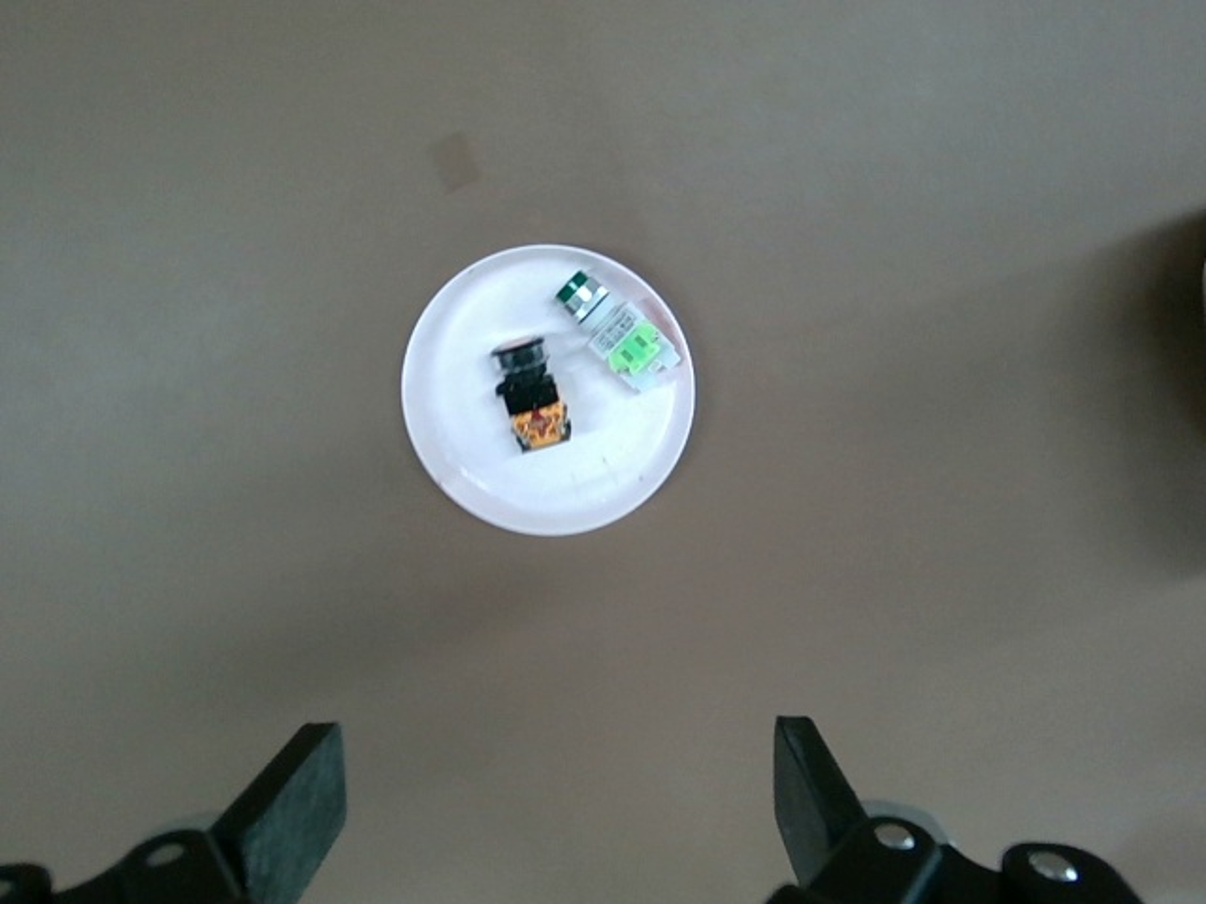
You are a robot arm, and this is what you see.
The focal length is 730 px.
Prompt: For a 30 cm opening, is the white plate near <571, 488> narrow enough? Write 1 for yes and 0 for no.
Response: 1

